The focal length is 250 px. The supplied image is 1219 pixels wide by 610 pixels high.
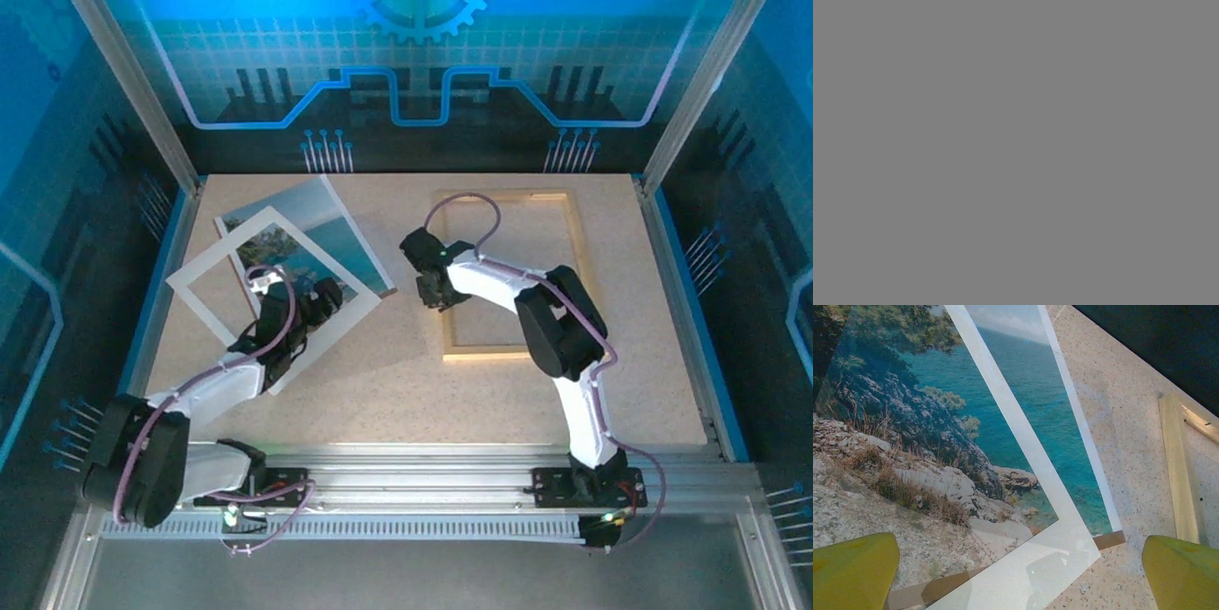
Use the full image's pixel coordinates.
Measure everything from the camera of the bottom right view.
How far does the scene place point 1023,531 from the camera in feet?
0.671

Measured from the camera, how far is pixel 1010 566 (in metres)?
0.188

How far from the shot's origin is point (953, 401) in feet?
0.734

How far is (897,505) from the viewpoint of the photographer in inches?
6.60

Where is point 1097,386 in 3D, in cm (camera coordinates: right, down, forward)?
(11.6, -10.1, 35.1)

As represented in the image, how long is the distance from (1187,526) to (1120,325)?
0.345m

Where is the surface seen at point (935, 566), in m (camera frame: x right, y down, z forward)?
(-0.054, 0.073, 0.164)

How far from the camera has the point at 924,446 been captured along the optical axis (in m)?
0.194

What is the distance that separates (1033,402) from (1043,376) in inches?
1.94

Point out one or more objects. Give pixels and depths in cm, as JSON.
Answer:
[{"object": "white mat", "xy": [1017, 422], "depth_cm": 25.0}]

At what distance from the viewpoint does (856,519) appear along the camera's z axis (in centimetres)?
15.4

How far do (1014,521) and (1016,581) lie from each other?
45 millimetres

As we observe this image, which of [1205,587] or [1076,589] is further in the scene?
[1076,589]

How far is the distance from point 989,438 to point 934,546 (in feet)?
0.337

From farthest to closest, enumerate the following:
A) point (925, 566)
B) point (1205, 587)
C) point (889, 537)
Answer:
point (925, 566) > point (889, 537) > point (1205, 587)

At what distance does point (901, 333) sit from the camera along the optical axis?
0.226 meters

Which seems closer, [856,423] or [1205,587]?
[1205,587]

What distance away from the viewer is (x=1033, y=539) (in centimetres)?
20.6
